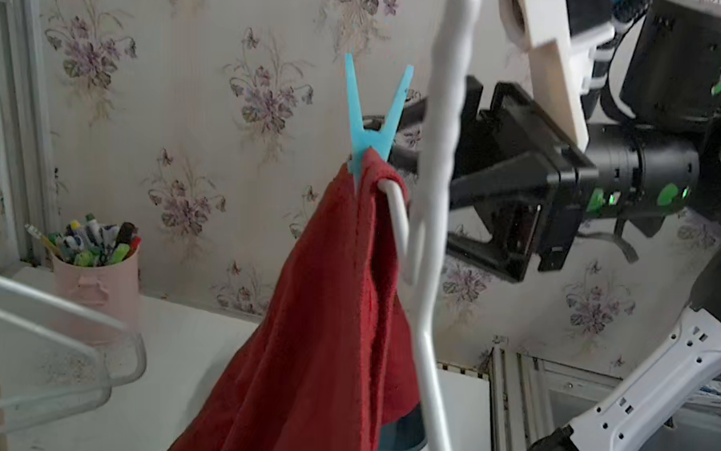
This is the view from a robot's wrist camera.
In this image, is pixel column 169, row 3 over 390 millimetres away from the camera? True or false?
true

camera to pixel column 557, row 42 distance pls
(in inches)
9.5 inches

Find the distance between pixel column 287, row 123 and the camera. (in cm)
79.4 centimetres

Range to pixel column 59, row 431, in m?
0.659 metres

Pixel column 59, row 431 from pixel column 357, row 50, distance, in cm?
54.3 centimetres

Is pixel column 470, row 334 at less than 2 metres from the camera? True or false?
true

